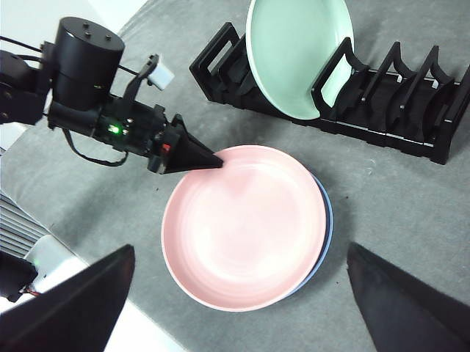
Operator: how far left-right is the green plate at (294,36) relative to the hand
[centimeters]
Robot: 7.4 cm to the right, roughly.
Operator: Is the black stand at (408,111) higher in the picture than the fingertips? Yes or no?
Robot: Yes.
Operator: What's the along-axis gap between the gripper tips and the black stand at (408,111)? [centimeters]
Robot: 28.4 cm forward.
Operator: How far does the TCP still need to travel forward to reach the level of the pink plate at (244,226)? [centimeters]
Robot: 27.9 cm in the pointing direction.
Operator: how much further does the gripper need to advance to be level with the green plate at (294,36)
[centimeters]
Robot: Looks like 39.1 cm.
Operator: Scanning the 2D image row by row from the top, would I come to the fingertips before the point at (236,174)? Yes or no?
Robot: No.
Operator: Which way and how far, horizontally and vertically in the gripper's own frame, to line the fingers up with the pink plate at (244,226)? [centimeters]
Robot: Go 0.4 cm to the right and 15.1 cm down.
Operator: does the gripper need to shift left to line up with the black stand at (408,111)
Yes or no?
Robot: No.
